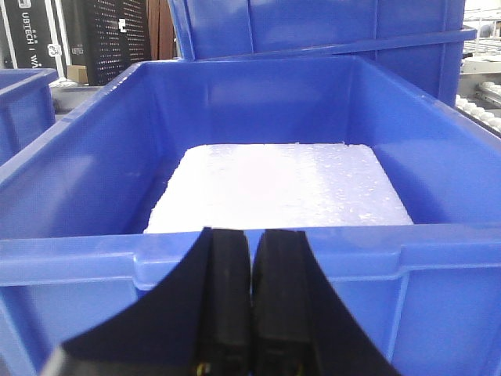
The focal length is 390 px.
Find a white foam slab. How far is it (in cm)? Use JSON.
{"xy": [282, 184], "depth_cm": 41.6}
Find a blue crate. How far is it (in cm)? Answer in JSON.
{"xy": [250, 103], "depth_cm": 62.0}
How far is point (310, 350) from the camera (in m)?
0.071
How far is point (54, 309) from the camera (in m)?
0.200
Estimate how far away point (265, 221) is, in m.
0.351
